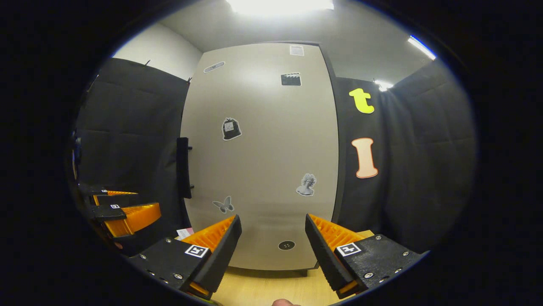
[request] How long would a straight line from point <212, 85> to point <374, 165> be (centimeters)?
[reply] approx 96.5 cm
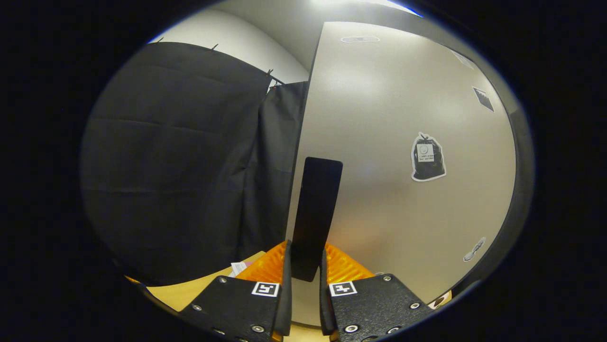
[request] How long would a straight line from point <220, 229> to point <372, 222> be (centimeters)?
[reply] approx 86.0 cm
